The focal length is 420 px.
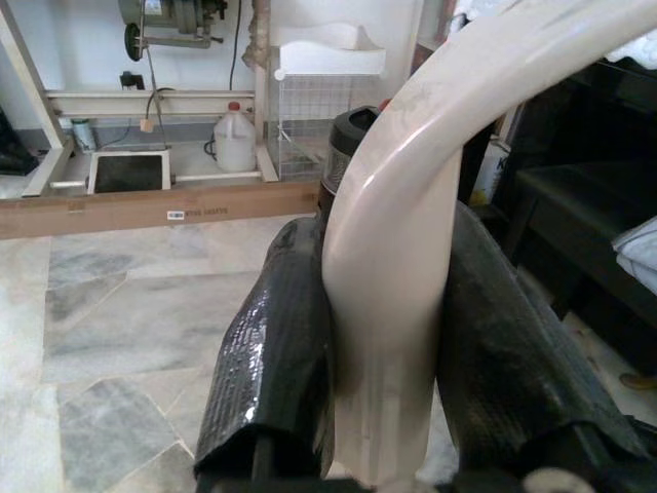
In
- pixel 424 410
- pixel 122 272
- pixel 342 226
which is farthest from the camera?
pixel 122 272

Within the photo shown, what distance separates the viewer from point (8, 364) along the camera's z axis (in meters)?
0.842

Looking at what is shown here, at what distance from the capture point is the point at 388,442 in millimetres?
83

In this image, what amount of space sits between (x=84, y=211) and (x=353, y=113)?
79.9 centimetres

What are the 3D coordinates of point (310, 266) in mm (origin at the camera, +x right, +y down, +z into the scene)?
(-3, 5, 70)

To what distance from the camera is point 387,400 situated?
76mm

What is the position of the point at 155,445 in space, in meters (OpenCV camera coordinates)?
(-0.312, 0.371, 0.741)

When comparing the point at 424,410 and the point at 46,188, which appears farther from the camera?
the point at 46,188

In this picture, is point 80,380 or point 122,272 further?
point 122,272

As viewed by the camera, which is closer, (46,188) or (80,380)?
(80,380)

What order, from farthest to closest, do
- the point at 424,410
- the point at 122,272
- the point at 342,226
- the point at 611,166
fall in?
the point at 122,272 > the point at 611,166 > the point at 424,410 > the point at 342,226

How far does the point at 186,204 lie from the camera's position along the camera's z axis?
1.237 m

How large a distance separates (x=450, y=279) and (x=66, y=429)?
911 millimetres

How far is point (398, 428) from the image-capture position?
0.267ft

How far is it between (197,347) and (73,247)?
0.526m

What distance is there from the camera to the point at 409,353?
0.069 meters

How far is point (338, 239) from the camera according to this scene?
6.1 cm

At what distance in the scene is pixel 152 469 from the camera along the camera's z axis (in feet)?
2.327

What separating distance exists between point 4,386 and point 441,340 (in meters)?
1.018

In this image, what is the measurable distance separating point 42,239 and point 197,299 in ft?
1.701

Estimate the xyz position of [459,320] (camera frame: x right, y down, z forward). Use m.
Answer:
(0.020, 0.012, 0.062)

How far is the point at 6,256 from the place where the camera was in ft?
3.581

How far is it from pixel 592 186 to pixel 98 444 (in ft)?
3.360
